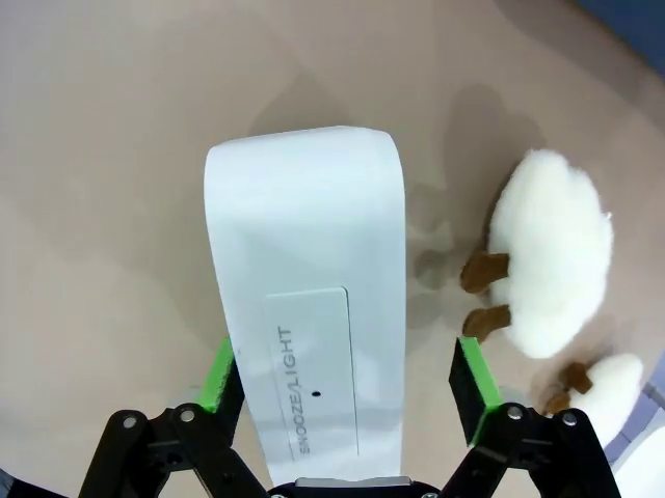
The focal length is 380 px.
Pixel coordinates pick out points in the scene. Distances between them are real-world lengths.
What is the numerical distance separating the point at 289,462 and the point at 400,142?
130 mm

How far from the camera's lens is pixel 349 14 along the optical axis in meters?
0.132

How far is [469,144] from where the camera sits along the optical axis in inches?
6.21

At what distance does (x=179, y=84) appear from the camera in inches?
5.18

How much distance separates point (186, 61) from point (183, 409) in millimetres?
127

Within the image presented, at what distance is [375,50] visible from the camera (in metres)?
0.139

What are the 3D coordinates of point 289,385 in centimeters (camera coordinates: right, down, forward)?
(-1.2, 3.6, 10.1)

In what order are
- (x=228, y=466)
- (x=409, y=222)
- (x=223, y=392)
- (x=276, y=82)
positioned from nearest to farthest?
(x=228, y=466)
(x=223, y=392)
(x=276, y=82)
(x=409, y=222)

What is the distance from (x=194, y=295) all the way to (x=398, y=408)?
10.2cm

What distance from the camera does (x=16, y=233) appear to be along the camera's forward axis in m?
0.136

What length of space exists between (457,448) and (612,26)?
28.2 cm

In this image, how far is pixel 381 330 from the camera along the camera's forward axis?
9.8 centimetres

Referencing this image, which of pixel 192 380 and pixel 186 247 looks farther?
pixel 192 380

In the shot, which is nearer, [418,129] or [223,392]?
[223,392]

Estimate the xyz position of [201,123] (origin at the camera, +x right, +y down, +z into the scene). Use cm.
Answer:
(-5.3, -5.3, 13.8)

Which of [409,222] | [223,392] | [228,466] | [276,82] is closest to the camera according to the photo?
[228,466]

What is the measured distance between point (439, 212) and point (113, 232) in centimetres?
14.6

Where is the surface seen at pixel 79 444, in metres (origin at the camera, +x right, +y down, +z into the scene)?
(-0.162, 0.120, 0.181)

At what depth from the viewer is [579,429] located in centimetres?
7.9

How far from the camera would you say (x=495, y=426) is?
8.8cm

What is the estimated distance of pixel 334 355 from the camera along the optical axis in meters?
0.099

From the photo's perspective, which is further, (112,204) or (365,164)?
(112,204)

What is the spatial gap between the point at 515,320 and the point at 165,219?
6.34 inches
